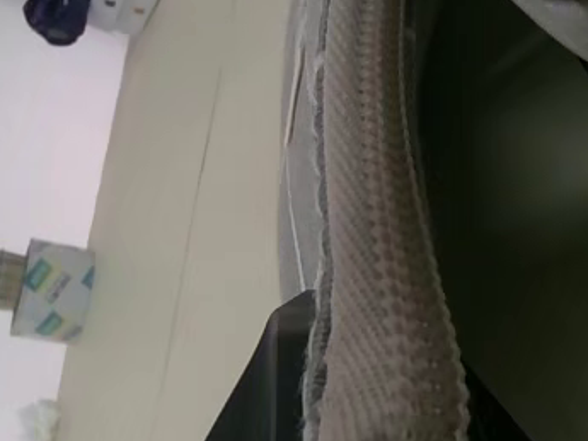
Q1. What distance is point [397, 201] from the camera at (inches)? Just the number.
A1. 2.6

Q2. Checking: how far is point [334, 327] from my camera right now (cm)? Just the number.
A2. 6.2

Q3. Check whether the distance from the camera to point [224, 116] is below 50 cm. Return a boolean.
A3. true

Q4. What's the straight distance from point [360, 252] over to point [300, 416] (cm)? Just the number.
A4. 1.7

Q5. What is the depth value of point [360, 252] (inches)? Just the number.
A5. 2.5

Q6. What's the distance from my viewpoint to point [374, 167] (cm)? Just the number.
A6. 6.8

